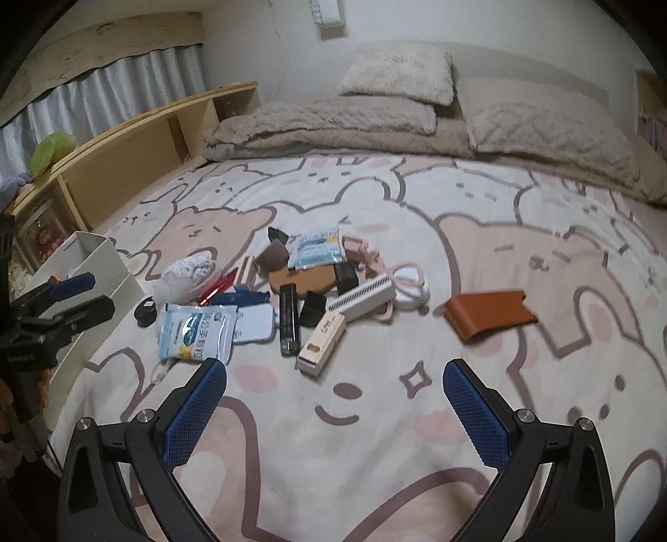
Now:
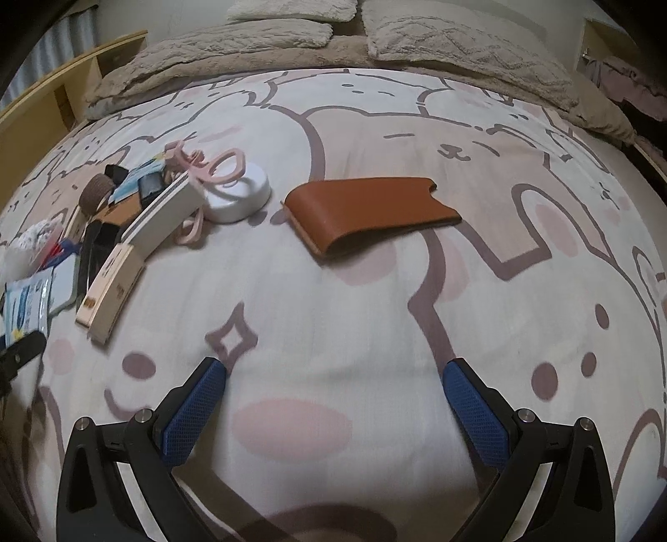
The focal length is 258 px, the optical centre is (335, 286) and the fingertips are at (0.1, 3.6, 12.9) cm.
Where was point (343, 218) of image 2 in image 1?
[478, 320]
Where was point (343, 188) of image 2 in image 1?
[477, 300]
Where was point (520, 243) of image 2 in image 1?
[572, 335]
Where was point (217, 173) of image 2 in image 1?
[399, 275]
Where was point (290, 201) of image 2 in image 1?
[449, 306]
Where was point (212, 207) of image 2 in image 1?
[397, 299]
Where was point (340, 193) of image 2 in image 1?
[475, 303]
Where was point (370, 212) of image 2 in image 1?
[491, 317]
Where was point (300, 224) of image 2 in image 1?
[456, 321]
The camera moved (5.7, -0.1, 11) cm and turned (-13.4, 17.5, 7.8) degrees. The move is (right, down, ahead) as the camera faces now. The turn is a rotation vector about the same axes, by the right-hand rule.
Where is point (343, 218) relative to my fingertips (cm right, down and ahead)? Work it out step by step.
Match in image 1: (478, 320)
Lens distortion: too large to triangulate
Estimated depth: about 13.1 cm
Right of the camera = (x - centre x) * depth / focal length = (343 - 335) * 13.1 / 258 = 0.4 cm
Down from the camera = (y - centre y) * depth / focal length = (218 - 286) * 13.1 / 258 = -3.5 cm
From the fingertips = (right, down, depth) - fingertips = (0.4, -3.5, 13.1) - (0.1, 3.6, 12.9) = (0.3, -7.1, 0.2) cm
Between the fingers? no
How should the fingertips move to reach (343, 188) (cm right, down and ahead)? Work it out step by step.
Match in image 1: (477, 300)
Lens distortion: too large to triangulate
Estimated depth: about 14.5 cm
Right of the camera: about 0.4 cm
Down from the camera: about -5.8 cm
From the fingertips = (right, down, depth) - fingertips = (0.4, -5.8, 14.5) - (0.1, 3.6, 12.9) = (0.3, -9.4, 1.6) cm
Between the fingers? no
